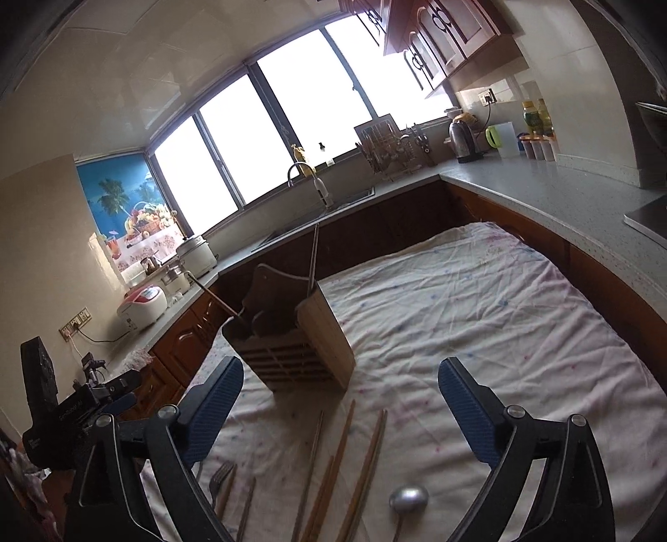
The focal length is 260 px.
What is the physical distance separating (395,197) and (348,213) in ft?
0.822

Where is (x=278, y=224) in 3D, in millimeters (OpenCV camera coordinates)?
(-472, -482, 1936)

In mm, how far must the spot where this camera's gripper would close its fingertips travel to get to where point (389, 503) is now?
174

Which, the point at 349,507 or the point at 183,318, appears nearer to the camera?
the point at 349,507

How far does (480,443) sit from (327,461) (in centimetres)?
23.5

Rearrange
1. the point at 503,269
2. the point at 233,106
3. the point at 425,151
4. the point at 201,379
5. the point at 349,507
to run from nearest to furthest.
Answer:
the point at 349,507
the point at 503,269
the point at 201,379
the point at 425,151
the point at 233,106

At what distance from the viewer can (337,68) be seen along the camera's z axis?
144.6 cm

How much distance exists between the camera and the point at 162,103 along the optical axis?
1320mm

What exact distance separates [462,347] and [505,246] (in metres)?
0.261

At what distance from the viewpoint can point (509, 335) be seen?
0.266 metres

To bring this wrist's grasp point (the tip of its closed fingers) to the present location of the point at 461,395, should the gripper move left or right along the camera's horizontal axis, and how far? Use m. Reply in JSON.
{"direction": "right", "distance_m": 0.046}

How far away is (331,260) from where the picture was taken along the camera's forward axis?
140.0 cm

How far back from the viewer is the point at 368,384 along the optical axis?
1.057 ft

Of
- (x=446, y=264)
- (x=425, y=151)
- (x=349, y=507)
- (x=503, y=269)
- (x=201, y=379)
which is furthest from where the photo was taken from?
(x=425, y=151)

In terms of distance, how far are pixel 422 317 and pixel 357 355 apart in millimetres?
117

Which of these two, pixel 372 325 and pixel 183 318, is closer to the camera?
pixel 372 325

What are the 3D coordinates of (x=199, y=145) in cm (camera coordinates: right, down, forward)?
(-126.5, -127.5, 182.0)

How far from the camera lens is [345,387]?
330 mm

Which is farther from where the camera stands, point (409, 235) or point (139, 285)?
point (139, 285)

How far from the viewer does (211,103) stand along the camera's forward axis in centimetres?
163.9

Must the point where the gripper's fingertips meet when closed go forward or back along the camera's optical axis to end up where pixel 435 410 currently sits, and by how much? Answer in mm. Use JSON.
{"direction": "forward", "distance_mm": 111}

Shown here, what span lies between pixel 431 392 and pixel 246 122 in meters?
2.264

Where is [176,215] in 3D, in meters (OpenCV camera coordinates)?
(-1.603, -0.694, 2.100)

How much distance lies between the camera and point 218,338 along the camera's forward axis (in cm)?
68.9

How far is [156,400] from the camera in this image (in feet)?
2.776

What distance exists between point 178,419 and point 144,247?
2265mm

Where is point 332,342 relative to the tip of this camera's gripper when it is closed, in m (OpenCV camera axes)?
(-0.009, 0.036, 0.199)
